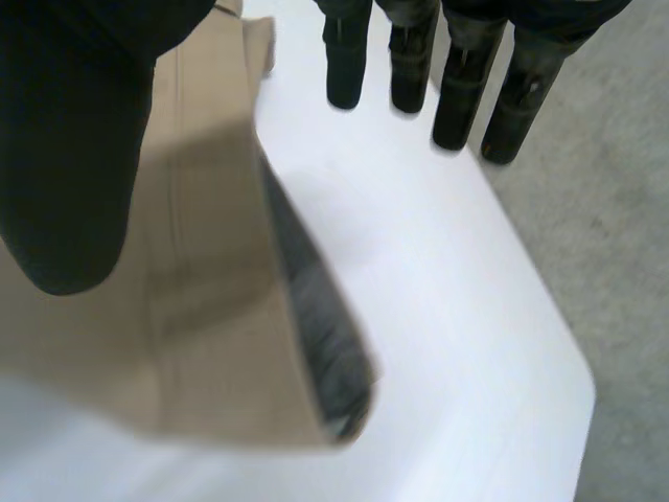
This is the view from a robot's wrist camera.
* **camera range to pixel (x=555, y=169) (m):** 0.588
* **camera range to pixel (x=300, y=50) (m):** 0.445
* **camera range to pixel (x=420, y=150) (m):** 0.535
* **camera range to pixel (x=603, y=382) (m):** 0.639
* **camera range to pixel (x=404, y=236) (m):** 0.437
* **camera range to pixel (x=613, y=451) (m):** 0.667
* **estimated depth of pixel (x=504, y=227) (m):** 0.626
